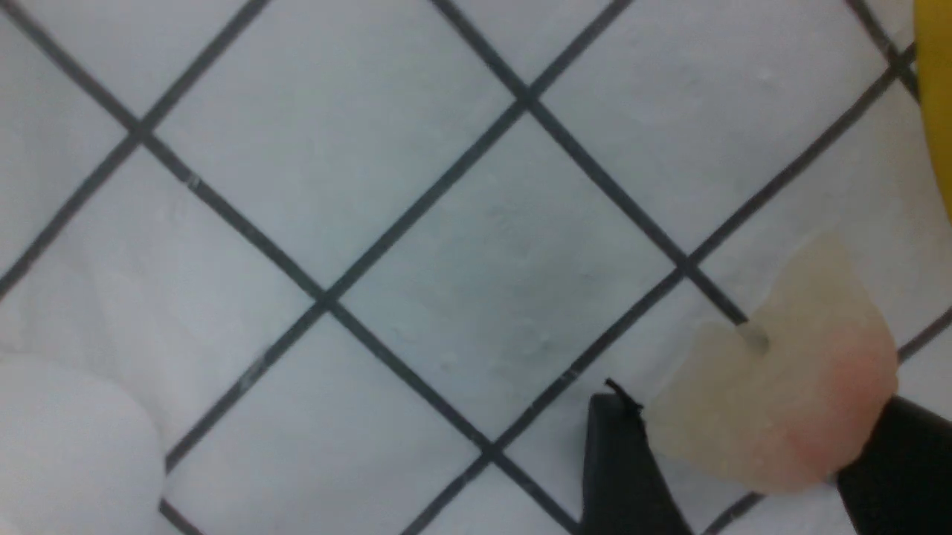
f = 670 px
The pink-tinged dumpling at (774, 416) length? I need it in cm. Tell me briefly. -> Estimated 4.4 cm.
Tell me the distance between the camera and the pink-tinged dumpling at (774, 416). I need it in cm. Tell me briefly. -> Roughly 12.4 cm from the viewpoint.
